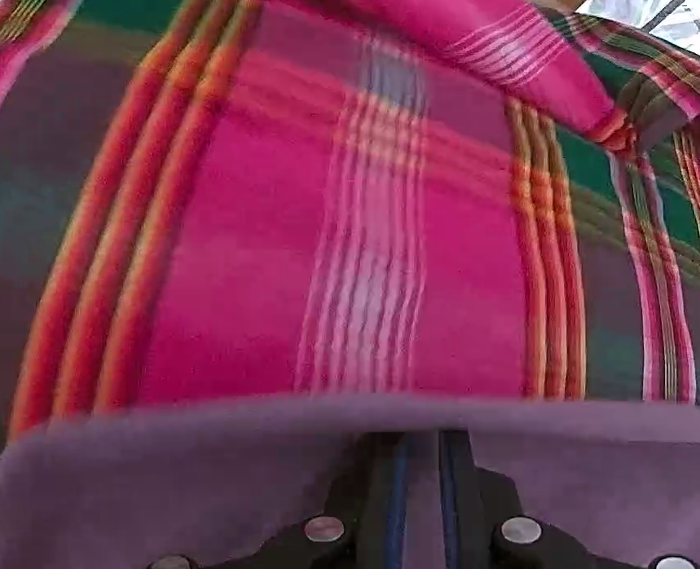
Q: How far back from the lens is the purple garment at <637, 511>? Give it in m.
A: The camera is 0.137 meters from the purple garment at <637, 511>.
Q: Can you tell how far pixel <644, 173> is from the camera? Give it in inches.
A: Around 9.3 inches.
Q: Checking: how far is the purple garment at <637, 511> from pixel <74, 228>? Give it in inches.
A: ~7.6 inches
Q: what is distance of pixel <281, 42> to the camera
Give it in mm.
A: Somewhere near 168 millimeters.
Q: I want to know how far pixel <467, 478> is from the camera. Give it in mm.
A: About 93 millimeters.
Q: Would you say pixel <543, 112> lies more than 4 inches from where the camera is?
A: Yes.
